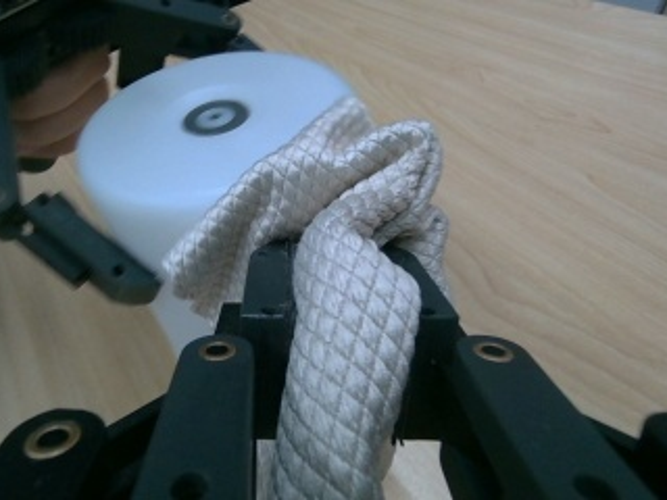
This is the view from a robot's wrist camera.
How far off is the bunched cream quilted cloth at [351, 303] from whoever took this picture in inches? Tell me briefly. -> 2.9 inches.
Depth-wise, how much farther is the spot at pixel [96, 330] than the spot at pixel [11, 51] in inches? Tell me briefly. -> 3.3 inches.
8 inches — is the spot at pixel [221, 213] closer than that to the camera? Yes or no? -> yes
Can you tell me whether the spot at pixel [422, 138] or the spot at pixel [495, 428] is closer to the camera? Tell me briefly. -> Closer: the spot at pixel [495, 428]
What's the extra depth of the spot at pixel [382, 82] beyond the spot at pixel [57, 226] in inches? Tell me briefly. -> 10.0 inches, approximately.
